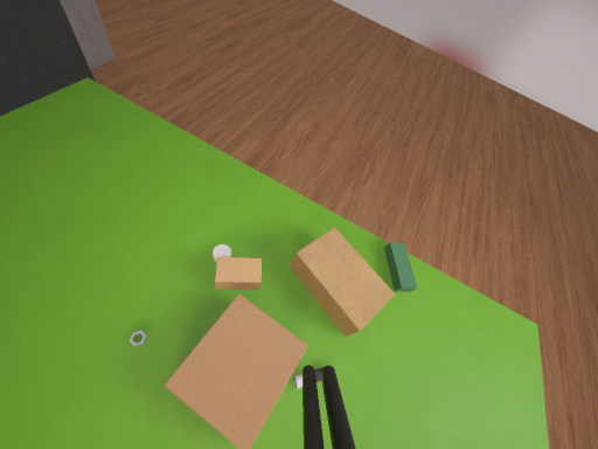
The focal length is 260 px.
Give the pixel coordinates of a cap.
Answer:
(221, 250)

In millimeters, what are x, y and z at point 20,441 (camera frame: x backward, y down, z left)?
(-254, 214, 276)

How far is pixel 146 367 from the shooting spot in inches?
12.07

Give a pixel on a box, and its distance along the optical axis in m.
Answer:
(238, 371), 0.284 m

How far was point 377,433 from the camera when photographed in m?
0.326

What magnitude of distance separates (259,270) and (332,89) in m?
2.523

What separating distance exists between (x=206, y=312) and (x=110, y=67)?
2.388 metres

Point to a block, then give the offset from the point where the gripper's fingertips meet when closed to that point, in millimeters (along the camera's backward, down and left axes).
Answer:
(400, 268), offset (-313, 1, -162)

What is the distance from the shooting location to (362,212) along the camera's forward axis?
5.735 feet

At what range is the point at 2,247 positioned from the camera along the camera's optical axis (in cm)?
33.6

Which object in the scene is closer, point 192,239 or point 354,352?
point 354,352

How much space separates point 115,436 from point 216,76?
2.426m

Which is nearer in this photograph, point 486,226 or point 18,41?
point 18,41

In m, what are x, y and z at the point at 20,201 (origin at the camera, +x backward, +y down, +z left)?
(-0.371, -0.033, 0.402)

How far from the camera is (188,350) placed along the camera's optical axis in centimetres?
32.5

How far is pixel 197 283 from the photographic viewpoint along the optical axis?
369mm

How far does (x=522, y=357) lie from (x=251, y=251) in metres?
0.483

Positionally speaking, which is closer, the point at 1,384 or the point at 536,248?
the point at 1,384

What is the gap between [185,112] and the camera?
72.59 inches

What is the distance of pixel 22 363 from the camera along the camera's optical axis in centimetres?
28.4

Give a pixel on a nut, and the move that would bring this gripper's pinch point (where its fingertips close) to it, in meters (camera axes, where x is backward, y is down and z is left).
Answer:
[133, 338], offset (-0.191, 0.066, 0.211)
